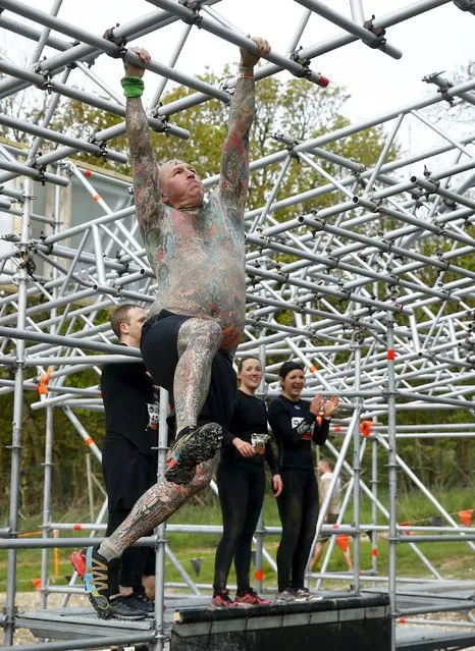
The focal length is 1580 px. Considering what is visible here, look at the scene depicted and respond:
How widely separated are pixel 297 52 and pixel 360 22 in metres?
0.57

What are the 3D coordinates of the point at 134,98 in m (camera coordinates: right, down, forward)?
(-0.36, -0.79, 5.52)

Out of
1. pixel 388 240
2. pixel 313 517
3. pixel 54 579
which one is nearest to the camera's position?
pixel 313 517

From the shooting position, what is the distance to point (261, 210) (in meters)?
12.9

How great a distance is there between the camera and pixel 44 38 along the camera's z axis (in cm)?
802

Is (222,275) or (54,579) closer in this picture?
(222,275)

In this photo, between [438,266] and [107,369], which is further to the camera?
[438,266]

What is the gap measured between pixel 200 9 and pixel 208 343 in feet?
9.44

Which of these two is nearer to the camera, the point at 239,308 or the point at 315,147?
the point at 239,308

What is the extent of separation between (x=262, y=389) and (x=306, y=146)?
209cm

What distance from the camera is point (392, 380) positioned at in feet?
38.5

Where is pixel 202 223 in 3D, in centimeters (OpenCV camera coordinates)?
(-13, -37, 566)

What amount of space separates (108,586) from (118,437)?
11.3ft

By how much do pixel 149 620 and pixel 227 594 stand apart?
1503 mm

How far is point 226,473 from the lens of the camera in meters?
10.2

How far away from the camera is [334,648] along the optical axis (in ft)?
32.1

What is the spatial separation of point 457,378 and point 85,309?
176 inches

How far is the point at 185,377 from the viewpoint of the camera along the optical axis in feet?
16.5

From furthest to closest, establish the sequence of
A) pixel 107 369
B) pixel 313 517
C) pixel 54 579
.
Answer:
pixel 54 579, pixel 313 517, pixel 107 369

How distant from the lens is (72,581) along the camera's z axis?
49.1 feet

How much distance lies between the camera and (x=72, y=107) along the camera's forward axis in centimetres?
3454

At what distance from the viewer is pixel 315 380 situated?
1808 cm

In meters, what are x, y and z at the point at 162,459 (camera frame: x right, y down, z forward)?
(-0.39, 0.70, 8.26)
